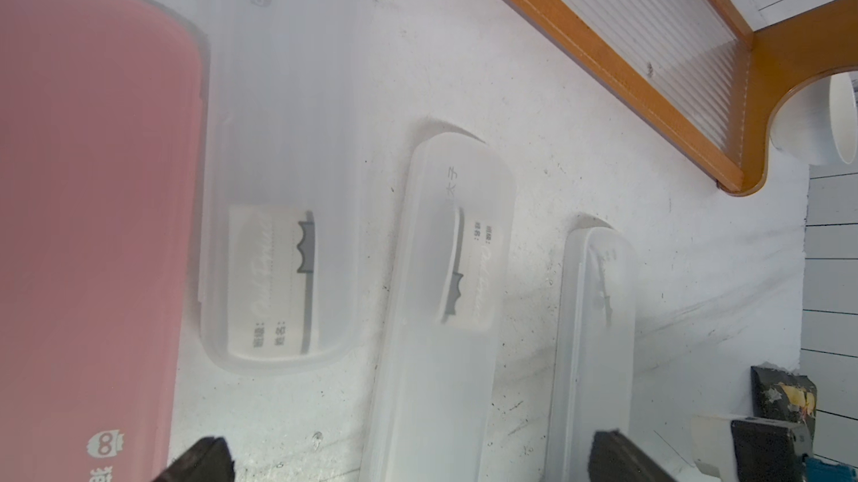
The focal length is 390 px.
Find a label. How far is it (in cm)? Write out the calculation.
Position in the image: (272, 234)
Opposite edges: (228, 282), (312, 282)
Size in pixels = 312 - 228 = 84 px
Physical size ~ 3.9 cm
Distance from the camera = focal length * physical size / size in pixels = 390 * 3.9 / 84 = 18.1 cm
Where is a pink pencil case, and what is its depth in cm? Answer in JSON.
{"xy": [46, 269], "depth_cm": 13.9}
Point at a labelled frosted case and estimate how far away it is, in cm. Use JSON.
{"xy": [432, 395], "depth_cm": 23.1}
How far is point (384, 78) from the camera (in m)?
0.224
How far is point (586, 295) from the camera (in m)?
0.312
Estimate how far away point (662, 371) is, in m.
0.372
